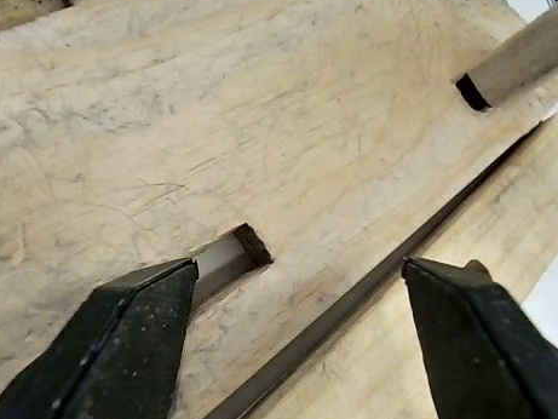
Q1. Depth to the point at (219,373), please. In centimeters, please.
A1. Around 9.2 centimeters.

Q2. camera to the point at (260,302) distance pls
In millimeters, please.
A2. Around 102 millimeters.

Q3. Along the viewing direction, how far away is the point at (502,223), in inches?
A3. Around 5.3 inches.

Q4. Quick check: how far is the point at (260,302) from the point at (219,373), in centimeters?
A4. Around 2.1 centimeters.

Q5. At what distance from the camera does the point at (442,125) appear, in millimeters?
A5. Around 145 millimeters.

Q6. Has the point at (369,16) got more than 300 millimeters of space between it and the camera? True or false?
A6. False.

